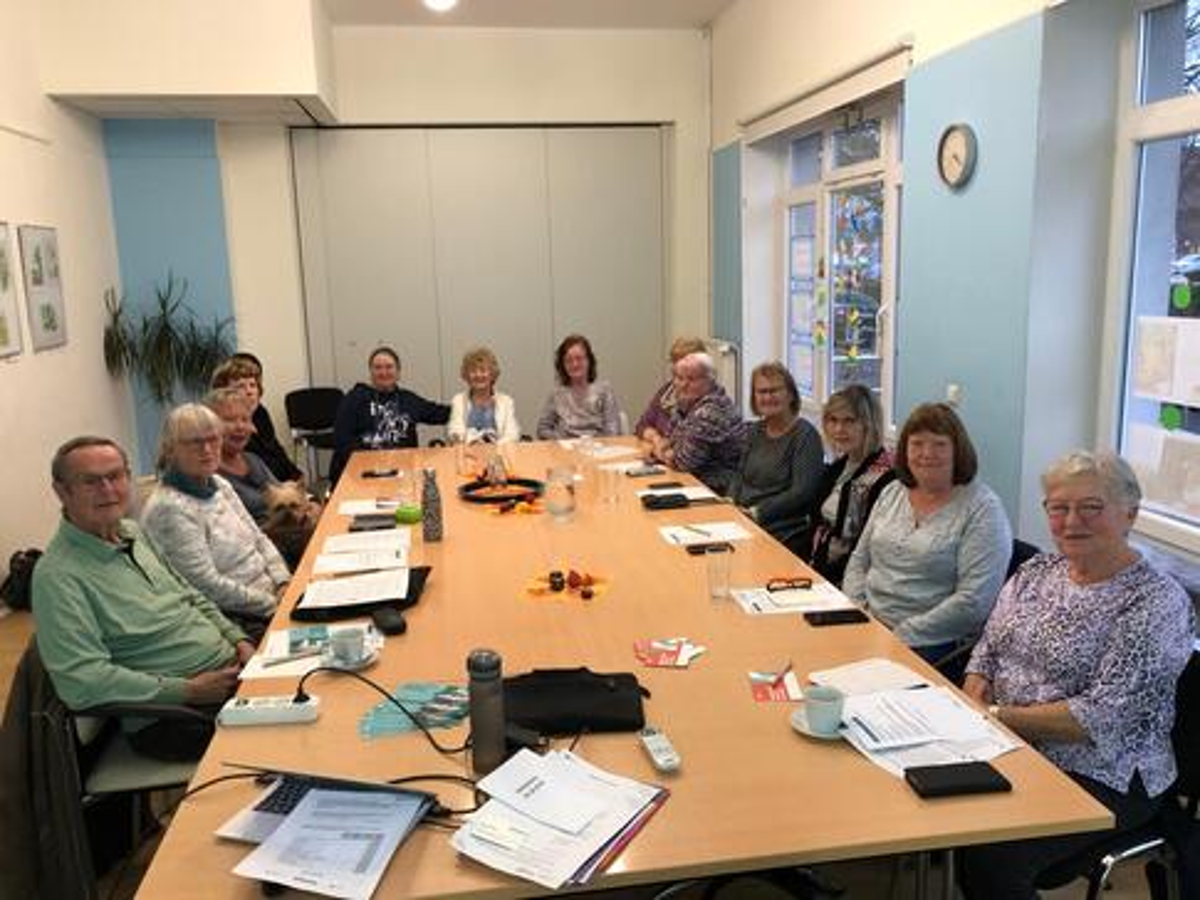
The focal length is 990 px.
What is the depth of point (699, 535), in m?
3.104
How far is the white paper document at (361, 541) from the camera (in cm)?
310.5
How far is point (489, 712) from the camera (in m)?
1.628
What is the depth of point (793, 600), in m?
2.438
